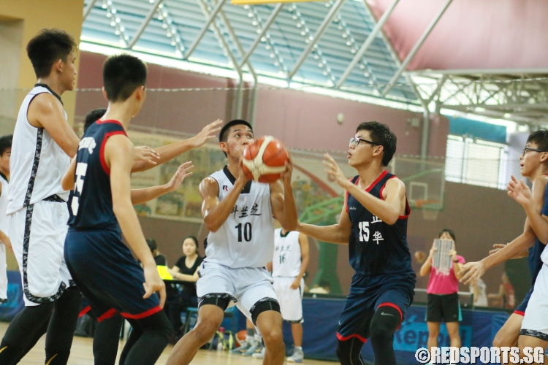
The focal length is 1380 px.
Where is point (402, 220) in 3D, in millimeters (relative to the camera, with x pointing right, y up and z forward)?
(877, -257, 9436)

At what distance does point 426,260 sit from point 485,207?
1.49 metres

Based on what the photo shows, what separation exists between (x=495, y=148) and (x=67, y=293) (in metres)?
15.7

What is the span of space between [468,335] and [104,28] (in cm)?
1472

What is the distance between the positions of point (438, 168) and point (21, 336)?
12382 millimetres

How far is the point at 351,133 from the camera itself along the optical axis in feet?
73.3

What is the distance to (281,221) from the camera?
31.9 feet

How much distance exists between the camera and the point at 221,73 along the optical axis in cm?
3198

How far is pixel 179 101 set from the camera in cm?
2186

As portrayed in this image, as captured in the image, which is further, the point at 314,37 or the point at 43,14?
the point at 314,37

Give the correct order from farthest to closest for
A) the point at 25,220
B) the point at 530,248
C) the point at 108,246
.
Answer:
the point at 530,248 → the point at 25,220 → the point at 108,246

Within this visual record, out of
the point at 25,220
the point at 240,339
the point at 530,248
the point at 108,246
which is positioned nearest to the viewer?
the point at 108,246

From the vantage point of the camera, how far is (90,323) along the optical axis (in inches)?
847

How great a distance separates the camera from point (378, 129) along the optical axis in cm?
967

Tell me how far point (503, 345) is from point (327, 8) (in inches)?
1010

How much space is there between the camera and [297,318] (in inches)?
746

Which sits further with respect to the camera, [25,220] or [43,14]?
[43,14]

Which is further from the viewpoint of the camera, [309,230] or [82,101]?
[82,101]

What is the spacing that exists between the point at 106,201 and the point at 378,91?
14.5m

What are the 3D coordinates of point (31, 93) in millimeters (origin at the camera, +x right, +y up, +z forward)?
(-1486, 549, 8469)

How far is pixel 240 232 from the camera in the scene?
958 cm

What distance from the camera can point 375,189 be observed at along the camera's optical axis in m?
9.48

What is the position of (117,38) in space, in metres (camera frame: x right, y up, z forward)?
(-3.48, 3.20, 30.63)
